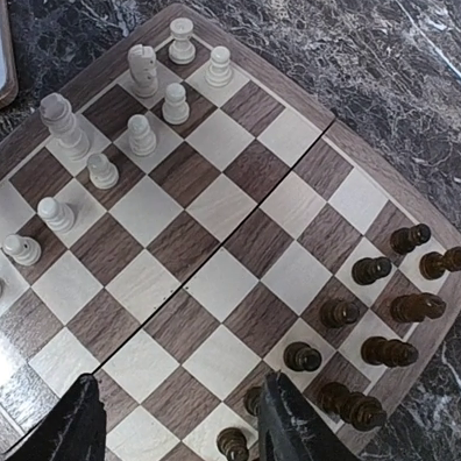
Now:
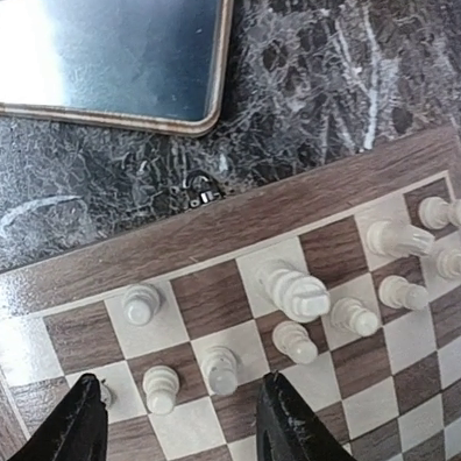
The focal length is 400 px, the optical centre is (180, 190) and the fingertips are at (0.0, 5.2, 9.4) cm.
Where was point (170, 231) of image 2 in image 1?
out of view
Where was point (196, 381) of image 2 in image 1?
[53, 241]
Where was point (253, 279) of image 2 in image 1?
[62, 153]
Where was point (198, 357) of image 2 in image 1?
[47, 222]
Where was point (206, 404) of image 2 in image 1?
[69, 257]
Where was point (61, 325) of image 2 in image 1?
out of view
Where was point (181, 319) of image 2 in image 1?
[24, 201]
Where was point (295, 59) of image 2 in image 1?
[60, 35]
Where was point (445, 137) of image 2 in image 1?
[173, 10]
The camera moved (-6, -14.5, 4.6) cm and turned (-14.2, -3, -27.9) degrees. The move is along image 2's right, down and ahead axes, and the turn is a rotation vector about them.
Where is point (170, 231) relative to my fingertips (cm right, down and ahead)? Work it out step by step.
In image 1: out of view, so can't triangulate
Depth ~ 17.4 cm
Right of the camera = (x - centre x) * depth / focal length = (170 - 180) * 17.4 / 400 = -0.4 cm
Down from the camera = (y - centre y) * depth / focal length = (231 - 190) * 17.4 / 400 = 1.8 cm
Offset = (right, down, depth) - fingertips = (-0.4, 1.8, 17.4) - (0.0, 5.2, 9.4) = (-0.4, -3.4, 8.0) cm
Between the fingers? no
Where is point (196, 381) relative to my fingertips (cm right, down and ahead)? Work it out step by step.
In image 1: (53, 241)
Lens distortion: large, but it has little effect on this depth
Corrected for the turn = (53, 241) rotated by (14.2, 3, 27.9) degrees = (88, 84)
Parallax in y = 84 - 381 = -297 px
Pixels from centre = 84 - 190 = -106 px
Depth = (focal length * move down - pixels from centre * move ahead) / parallax = (400 * (-14.5) - (-106) * 4.6) / (-297) = (-5800 - (-487.6)) / (-297) = -5312.4 / (-297) = 17.9 cm
Right of the camera ~ 0.8 cm
Down from the camera ~ 9.2 cm
Offset = (right, down, depth) - fingertips = (0.8, 9.2, 17.9) - (0.0, 5.2, 9.4) = (0.8, 4.0, 8.5) cm
Between the fingers? no
